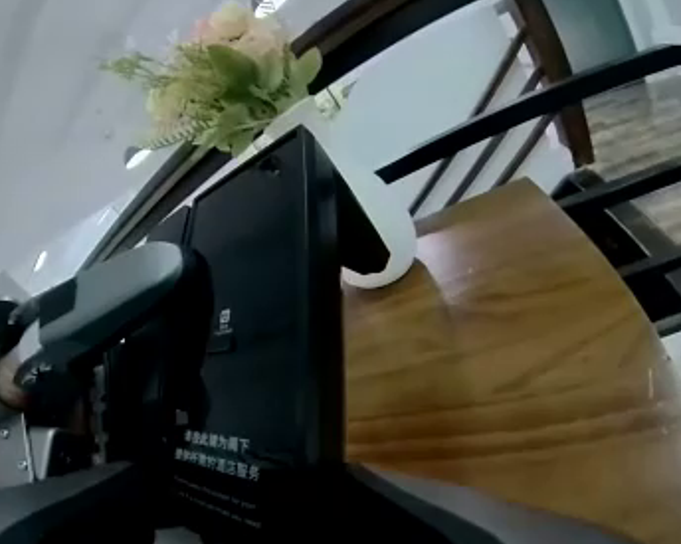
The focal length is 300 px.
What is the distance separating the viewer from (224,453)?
3.47 inches

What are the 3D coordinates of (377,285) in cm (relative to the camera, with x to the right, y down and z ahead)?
(4.8, 1.7, 40.0)

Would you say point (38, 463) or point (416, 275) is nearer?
point (38, 463)

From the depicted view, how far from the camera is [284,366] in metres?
0.10

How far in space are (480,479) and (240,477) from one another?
16.8 centimetres

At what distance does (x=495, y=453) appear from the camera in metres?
0.18

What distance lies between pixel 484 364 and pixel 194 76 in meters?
0.36

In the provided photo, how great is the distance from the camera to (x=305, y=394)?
0.09m

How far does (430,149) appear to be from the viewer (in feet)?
1.72

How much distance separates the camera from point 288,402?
9.2cm

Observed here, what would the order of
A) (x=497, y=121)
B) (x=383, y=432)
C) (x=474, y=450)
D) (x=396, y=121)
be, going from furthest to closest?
(x=396, y=121)
(x=497, y=121)
(x=383, y=432)
(x=474, y=450)

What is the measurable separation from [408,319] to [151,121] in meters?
0.34

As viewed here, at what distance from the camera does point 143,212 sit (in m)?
0.65

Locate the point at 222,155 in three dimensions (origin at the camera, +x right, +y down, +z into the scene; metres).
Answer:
(-0.222, -0.241, 0.560)

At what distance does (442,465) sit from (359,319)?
0.21 metres

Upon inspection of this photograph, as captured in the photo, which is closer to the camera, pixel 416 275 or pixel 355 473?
pixel 355 473

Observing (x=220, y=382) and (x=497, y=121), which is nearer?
(x=220, y=382)

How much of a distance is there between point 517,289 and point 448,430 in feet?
0.51

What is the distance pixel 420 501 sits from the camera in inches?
2.76

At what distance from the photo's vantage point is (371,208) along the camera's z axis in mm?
368

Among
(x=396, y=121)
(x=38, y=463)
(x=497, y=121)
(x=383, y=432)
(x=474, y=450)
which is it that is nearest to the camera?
(x=38, y=463)

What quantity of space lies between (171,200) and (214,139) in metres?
0.44

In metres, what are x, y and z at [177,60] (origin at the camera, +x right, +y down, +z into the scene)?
(-0.134, -0.204, 0.227)
